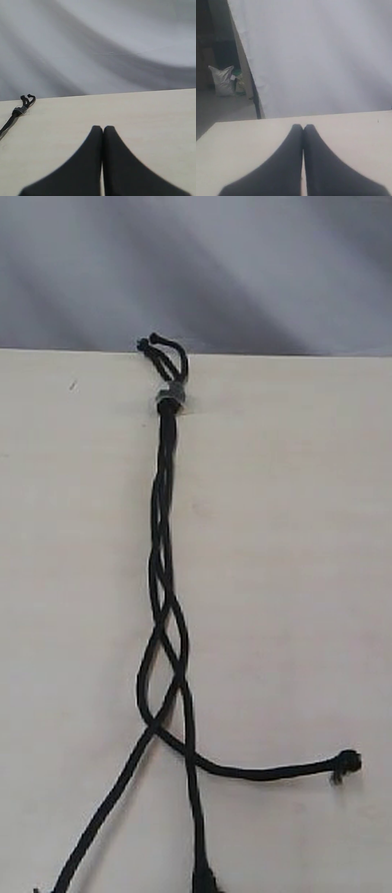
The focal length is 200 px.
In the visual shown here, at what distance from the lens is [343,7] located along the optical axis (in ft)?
2.193

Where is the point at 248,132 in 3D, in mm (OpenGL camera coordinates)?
(-143, -108, -655)

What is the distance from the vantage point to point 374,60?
27.95 inches

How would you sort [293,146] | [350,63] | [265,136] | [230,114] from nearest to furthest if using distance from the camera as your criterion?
[293,146]
[265,136]
[350,63]
[230,114]

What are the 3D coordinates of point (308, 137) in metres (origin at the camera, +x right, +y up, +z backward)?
(0.007, -0.019, -0.098)

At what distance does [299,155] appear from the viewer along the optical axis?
0.271 feet

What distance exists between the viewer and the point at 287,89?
81.3 cm

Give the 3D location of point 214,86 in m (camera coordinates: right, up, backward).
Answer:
(-0.955, 0.143, -2.494)

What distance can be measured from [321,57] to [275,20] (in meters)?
0.220

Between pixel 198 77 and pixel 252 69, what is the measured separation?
6.469ft

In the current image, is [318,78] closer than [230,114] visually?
Yes

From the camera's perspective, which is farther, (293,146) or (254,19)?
(254,19)

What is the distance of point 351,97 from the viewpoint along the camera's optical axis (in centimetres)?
76.4

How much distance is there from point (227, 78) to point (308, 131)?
7.151 feet

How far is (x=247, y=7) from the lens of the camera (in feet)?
2.435

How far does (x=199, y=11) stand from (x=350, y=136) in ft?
7.638

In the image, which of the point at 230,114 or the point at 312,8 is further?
the point at 230,114

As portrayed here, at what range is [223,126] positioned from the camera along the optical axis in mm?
709

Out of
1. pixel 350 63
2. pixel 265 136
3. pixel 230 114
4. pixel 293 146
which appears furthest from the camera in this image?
pixel 230 114

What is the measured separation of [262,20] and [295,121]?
395 millimetres

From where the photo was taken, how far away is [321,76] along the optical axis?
2.491 feet

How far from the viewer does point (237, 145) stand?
586 mm

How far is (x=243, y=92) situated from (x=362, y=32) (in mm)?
1725
